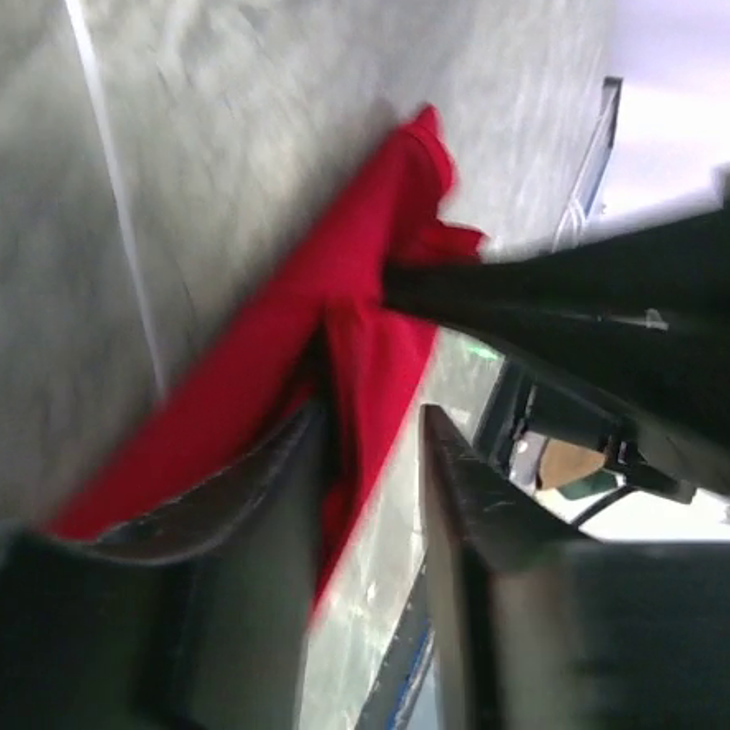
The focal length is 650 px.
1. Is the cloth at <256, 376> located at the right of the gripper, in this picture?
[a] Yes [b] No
b
